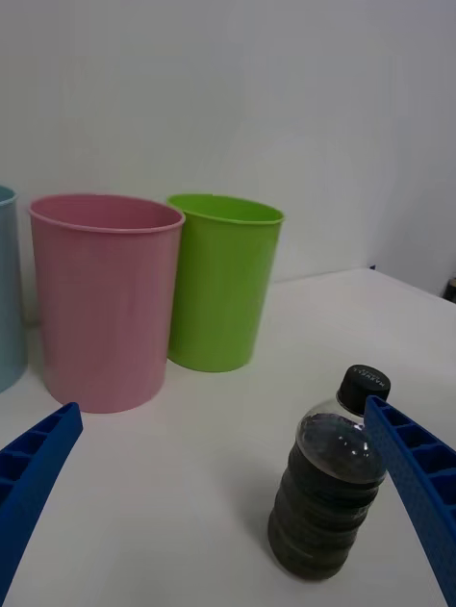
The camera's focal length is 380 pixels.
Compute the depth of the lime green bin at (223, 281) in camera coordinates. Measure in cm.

47.8 cm

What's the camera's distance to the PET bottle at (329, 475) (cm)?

25.5 cm

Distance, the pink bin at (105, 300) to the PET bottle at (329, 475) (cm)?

25.4 cm

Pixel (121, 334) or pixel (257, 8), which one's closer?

pixel (121, 334)

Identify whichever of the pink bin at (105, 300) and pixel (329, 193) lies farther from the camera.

pixel (329, 193)

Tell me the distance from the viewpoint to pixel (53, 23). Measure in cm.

45.6 cm

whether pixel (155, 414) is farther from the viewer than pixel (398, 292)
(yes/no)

no

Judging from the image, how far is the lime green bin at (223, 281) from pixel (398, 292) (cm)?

63.8 cm

